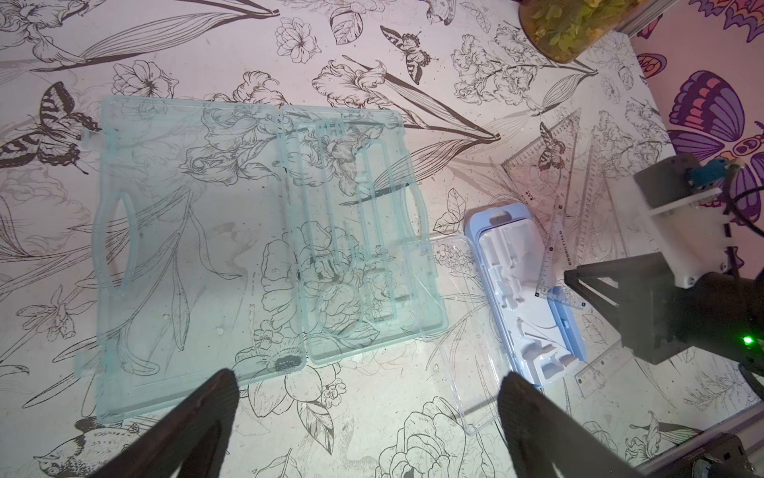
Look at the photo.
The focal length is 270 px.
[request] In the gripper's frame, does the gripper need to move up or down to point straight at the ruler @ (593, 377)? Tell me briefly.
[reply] It's down.
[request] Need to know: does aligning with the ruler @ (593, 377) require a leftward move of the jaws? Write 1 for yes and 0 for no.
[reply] 0
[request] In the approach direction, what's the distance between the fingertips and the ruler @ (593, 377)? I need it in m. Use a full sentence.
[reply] Counting only the direction the gripper points, the ruler @ (593, 377) is ahead of the jaw tips by 0.162 meters.
